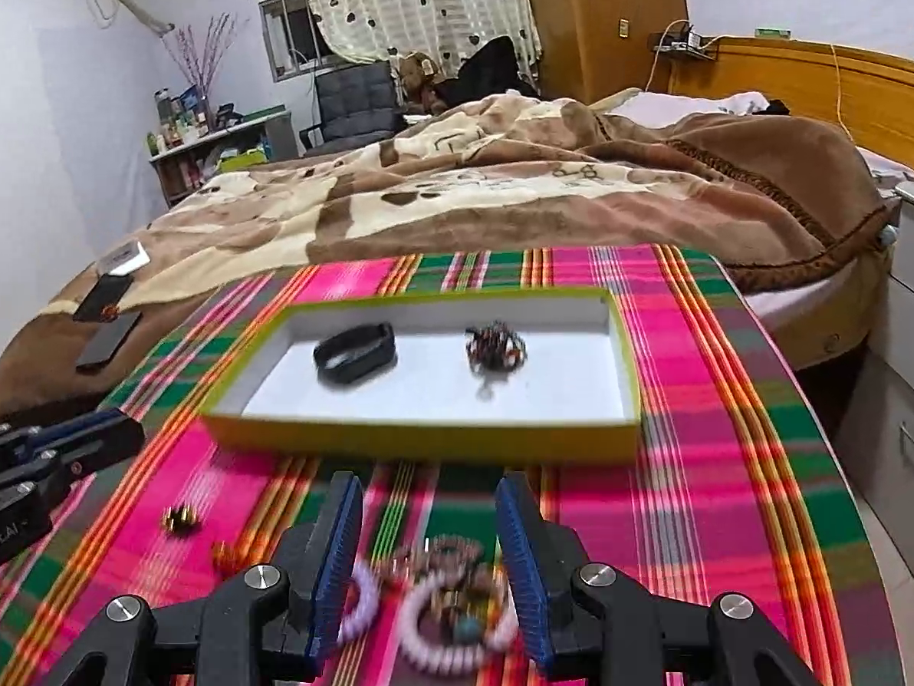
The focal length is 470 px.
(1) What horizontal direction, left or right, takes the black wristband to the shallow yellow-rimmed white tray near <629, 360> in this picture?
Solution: right
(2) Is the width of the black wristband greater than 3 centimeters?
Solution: Yes.
